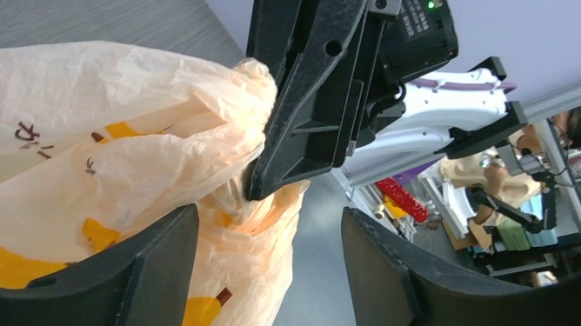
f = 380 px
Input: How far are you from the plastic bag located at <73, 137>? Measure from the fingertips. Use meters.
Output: I'd put it at 0.083 meters.
